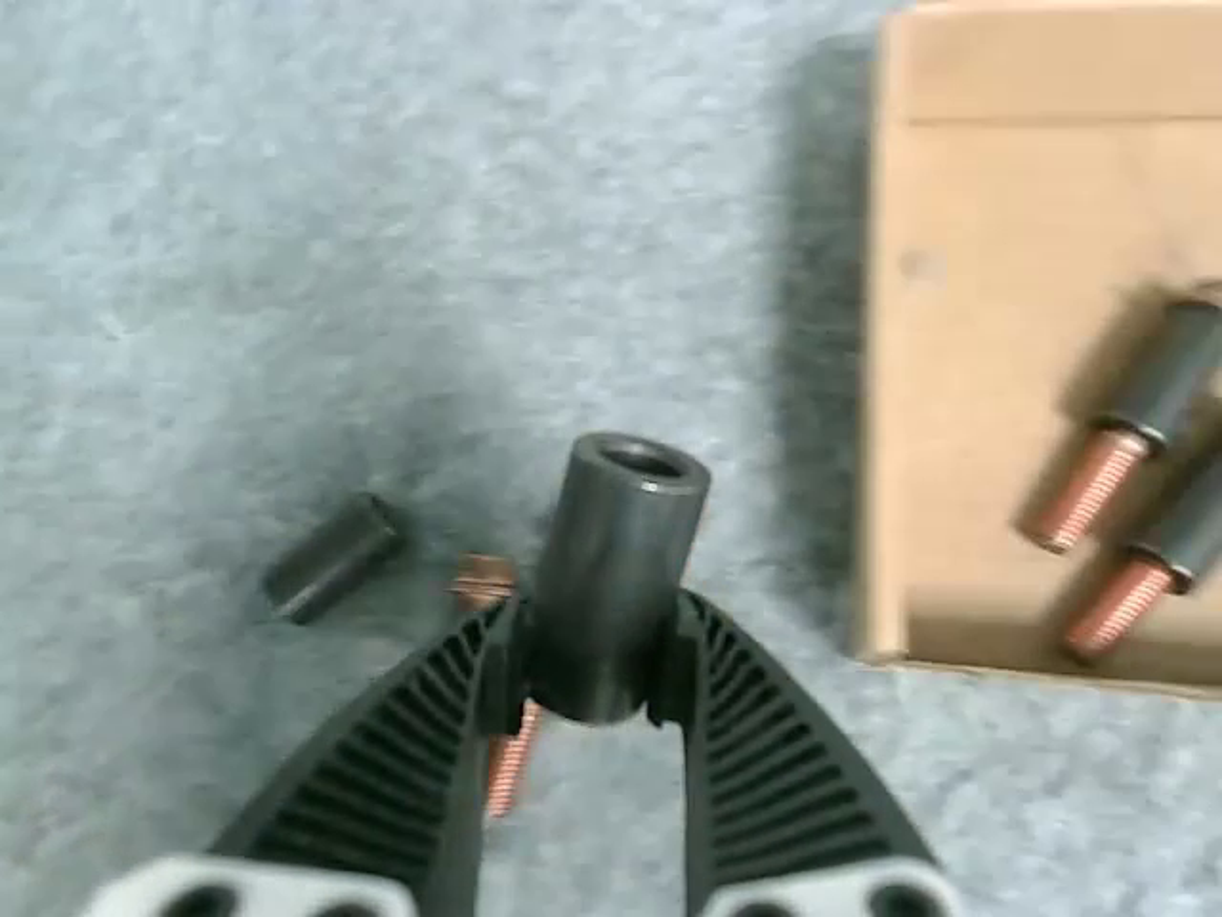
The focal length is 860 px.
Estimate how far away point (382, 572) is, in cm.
23.0
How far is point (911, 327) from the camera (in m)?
0.23
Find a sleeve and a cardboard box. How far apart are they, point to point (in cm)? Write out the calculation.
Sleeve: pixel (613, 554), depth ≈ 10.9 cm
Cardboard box: pixel (955, 67), depth ≈ 22.1 cm
Gap across the image ≈ 14.1 cm
Depth gap = 22.1 - 10.9 = 11.2 cm
Distance = √(gap across the image² + depth gap²) = √(14.1² + 11.2²) = 18.0 cm
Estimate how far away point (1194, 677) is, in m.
0.19
